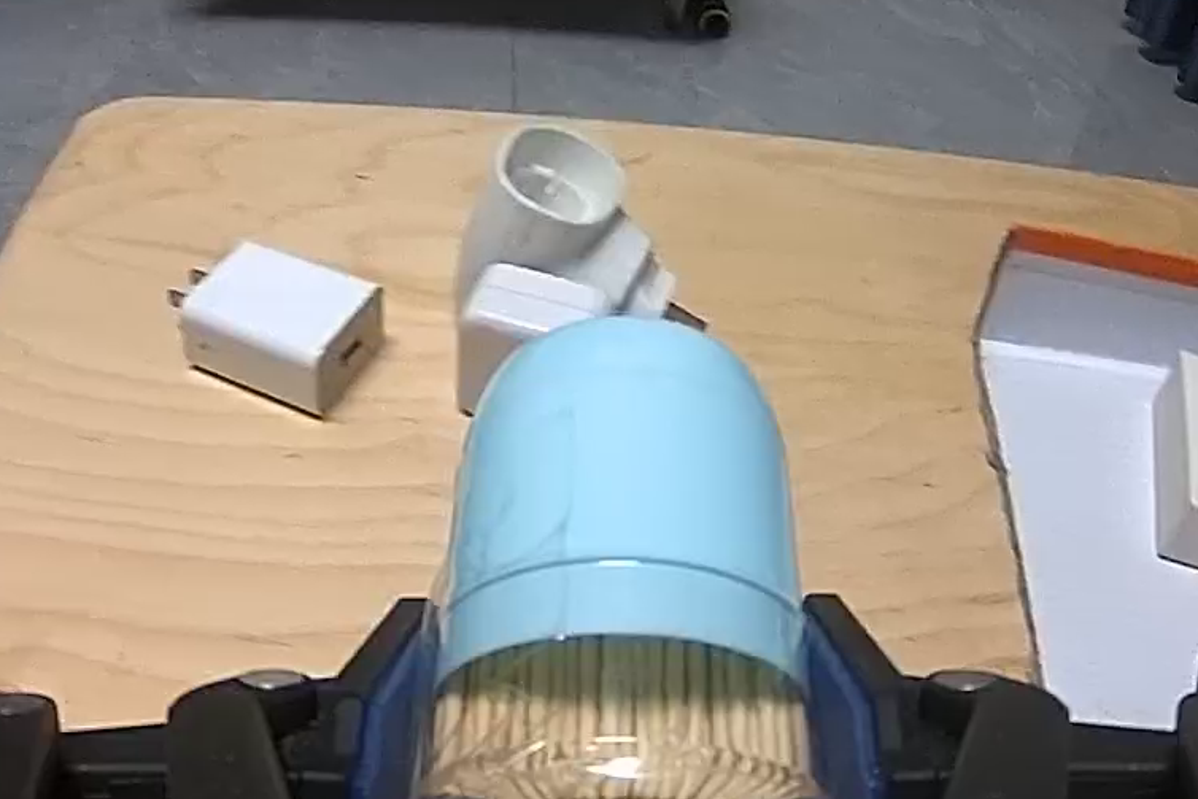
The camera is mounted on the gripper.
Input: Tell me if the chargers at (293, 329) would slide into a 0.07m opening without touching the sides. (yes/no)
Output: Yes.
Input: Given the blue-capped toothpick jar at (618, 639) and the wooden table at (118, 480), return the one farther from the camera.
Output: The farther one is the wooden table.
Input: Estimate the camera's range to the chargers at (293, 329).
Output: Close to 32.9cm.
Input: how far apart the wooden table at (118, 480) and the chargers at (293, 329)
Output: Around 6.6cm, point to point.
